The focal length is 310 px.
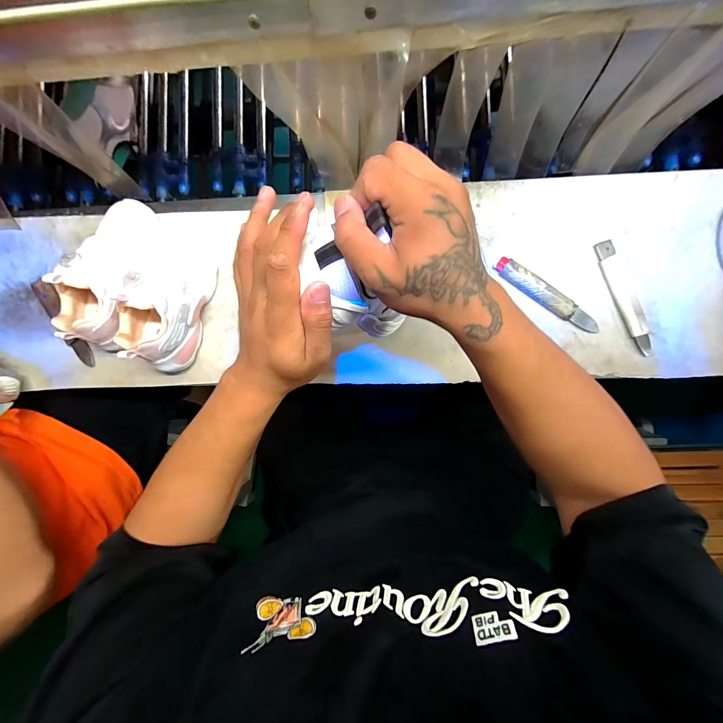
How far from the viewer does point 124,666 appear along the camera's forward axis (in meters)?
0.21

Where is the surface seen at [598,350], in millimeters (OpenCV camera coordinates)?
(333, -15, 441)

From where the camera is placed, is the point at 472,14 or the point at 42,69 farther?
the point at 42,69

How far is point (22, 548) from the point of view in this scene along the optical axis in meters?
0.35

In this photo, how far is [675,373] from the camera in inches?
17.01

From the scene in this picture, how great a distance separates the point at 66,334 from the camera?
1.355 ft

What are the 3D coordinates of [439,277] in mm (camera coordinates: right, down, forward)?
(51, -55, 206)

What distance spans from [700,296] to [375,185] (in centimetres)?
52.1

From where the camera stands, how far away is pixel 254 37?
0.29 metres

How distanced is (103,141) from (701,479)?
127.0cm

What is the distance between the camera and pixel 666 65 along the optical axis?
12.47 inches

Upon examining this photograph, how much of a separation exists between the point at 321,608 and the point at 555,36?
0.54 meters

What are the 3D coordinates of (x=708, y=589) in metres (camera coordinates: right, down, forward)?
(0.235, 0.154, 0.213)

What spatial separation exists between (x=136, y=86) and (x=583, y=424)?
86.7 centimetres

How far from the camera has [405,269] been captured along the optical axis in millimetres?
204

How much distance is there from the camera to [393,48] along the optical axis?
0.29 meters

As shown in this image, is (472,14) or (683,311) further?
(683,311)

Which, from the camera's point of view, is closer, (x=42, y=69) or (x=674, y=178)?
(x=42, y=69)

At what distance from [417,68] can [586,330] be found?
38.6 centimetres

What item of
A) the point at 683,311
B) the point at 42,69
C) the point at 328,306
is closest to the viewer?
the point at 328,306

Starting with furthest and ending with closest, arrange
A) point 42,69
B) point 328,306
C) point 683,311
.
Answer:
point 683,311 → point 42,69 → point 328,306

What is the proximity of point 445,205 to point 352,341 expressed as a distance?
287 millimetres

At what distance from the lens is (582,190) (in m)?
0.47
